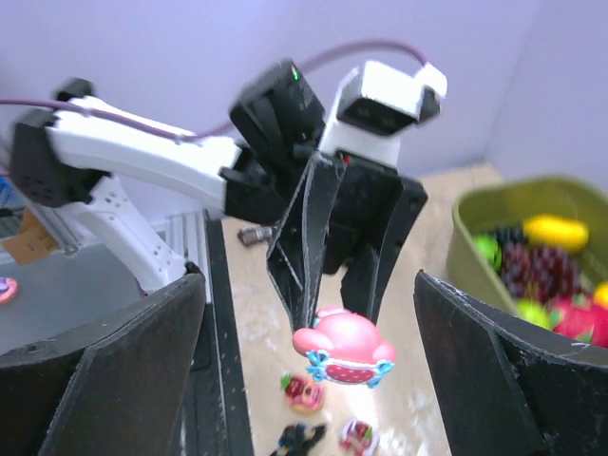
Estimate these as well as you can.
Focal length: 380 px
Operator: Let me know the depth of point (591, 39). Use metres. No need to be exact. Leave out the unit.
Robot: 0.65
Operator: Give me the range from the camera to point (178, 199). Use metres. No need to be exact. Leave out the unit.
Robot: 0.85
Operator: Say whether point (282, 126) sits closer to the lens than point (445, 47) does.
Robot: yes
Operator: In this image, which is closer: point (171, 215) or point (92, 66)?
Robot: point (92, 66)
Operator: I want to know how far point (282, 126) is from point (178, 199). Use metres. No need to be exact. Leave out the unit.
Robot: 0.61
Operator: Give me the depth of point (167, 193). Use metres. No need to be exact. Leave out the unit.
Robot: 0.83
